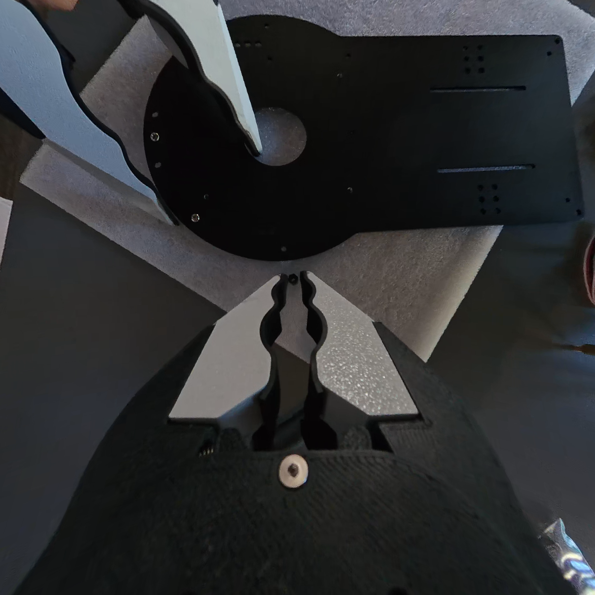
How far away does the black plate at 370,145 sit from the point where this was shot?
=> Looks like 16.2 cm.
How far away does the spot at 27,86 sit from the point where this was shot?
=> Looks like 9.3 cm.
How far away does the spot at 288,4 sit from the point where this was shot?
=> Looks like 17.1 cm.
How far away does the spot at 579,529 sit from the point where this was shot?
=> Looks like 15.9 cm.
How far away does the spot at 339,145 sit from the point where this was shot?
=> Looks like 16.1 cm.
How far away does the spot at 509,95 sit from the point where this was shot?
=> Looks like 16.9 cm.
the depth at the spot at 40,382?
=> Maybe 15.4 cm.
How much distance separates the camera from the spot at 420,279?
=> 16.3 cm from the camera.
